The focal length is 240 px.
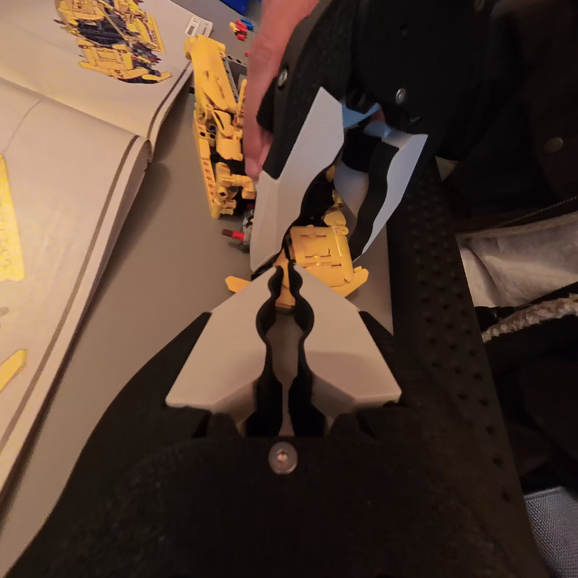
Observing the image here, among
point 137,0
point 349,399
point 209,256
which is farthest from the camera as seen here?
point 137,0

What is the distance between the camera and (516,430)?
242mm

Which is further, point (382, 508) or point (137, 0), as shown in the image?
point (137, 0)

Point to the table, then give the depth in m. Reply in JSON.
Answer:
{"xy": [150, 243], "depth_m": 0.166}

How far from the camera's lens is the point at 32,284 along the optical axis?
0.123m

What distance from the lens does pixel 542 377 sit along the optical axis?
226 millimetres

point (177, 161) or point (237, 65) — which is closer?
point (177, 161)

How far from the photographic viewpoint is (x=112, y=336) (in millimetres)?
135

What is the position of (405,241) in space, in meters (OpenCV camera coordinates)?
(0.135, -0.055, 0.282)

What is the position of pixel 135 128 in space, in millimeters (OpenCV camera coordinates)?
(-114, -120, 180)

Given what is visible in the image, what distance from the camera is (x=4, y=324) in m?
0.114

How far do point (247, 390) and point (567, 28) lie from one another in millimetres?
428

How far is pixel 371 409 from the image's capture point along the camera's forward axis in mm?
63

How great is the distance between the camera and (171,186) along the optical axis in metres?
0.191

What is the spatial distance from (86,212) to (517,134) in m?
0.424

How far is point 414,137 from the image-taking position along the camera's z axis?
0.137 metres

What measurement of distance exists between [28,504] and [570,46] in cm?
51.2

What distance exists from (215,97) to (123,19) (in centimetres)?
17.5
